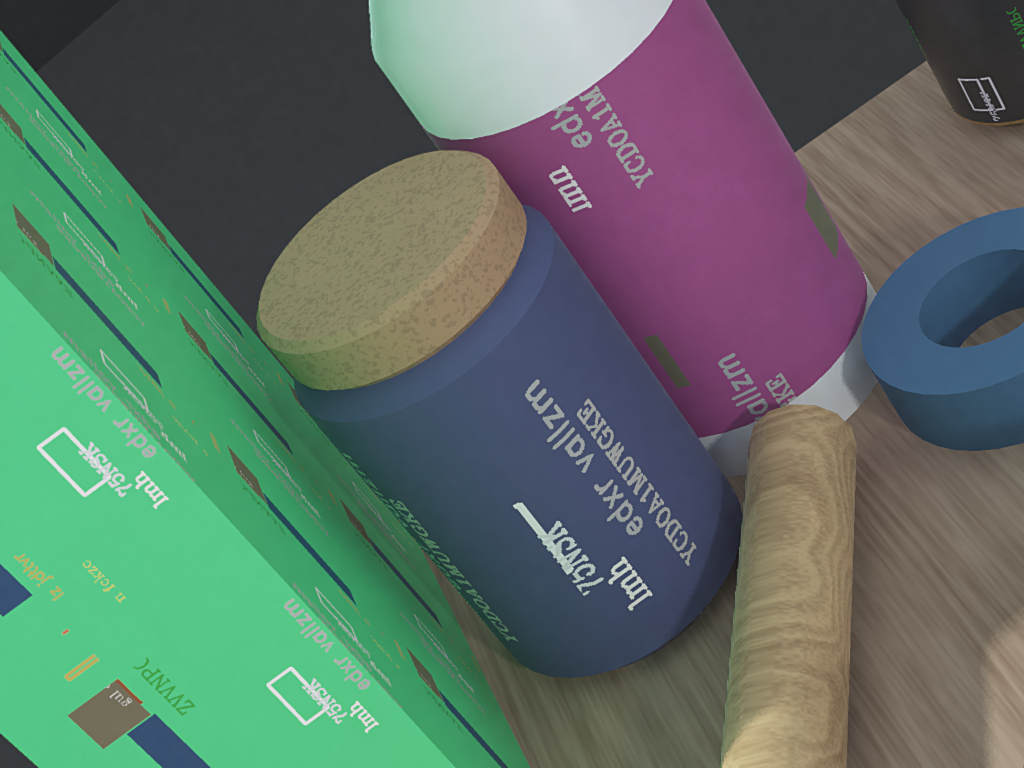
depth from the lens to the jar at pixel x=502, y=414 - 40.1 centimetres
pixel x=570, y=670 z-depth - 44.7 centimetres
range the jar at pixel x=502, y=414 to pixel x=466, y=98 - 7.0 centimetres
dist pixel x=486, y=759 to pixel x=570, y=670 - 5.6 centimetres
